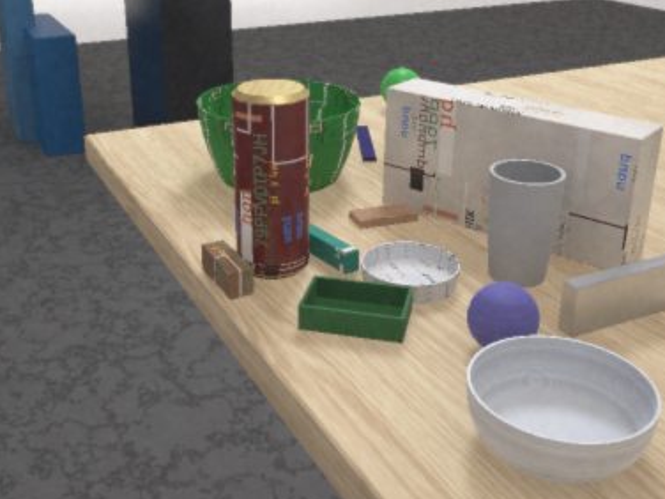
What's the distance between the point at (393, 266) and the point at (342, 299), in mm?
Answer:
64 mm
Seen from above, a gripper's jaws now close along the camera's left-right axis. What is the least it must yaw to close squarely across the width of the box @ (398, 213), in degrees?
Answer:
69 degrees
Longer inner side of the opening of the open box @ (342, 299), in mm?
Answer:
62 mm
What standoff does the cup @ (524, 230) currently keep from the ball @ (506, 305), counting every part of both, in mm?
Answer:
60 mm
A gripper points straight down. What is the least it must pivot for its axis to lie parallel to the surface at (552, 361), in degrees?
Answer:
13 degrees
